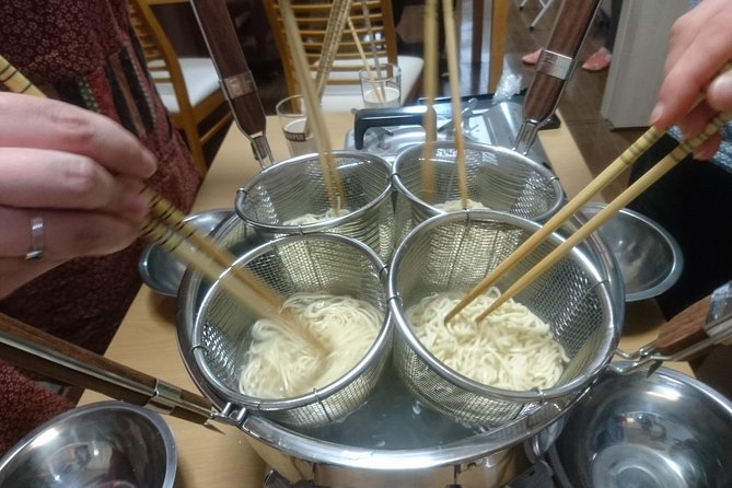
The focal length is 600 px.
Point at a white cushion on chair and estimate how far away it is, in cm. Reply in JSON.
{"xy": [353, 91], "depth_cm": 101.6}
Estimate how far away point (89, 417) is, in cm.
41.4
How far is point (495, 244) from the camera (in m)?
0.457
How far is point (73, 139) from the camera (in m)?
0.262
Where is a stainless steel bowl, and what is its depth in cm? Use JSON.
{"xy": [640, 252], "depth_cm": 51.2}
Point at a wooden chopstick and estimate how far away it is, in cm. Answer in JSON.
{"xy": [184, 236], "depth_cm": 33.8}
